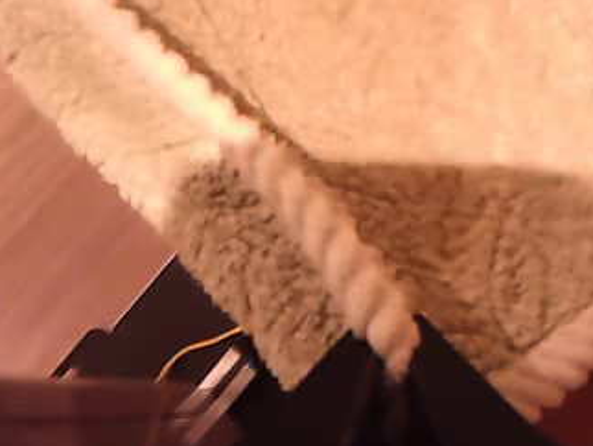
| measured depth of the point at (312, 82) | 20.2 centimeters |
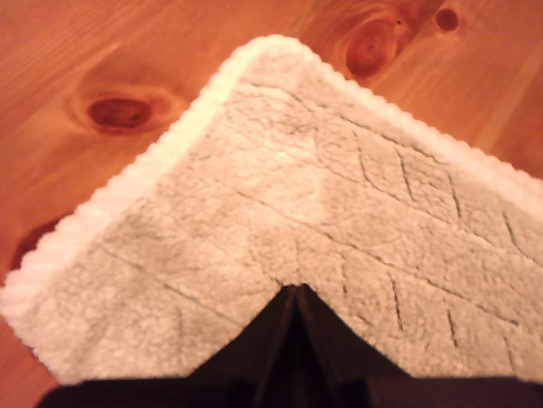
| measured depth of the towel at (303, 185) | 15.2 centimeters |
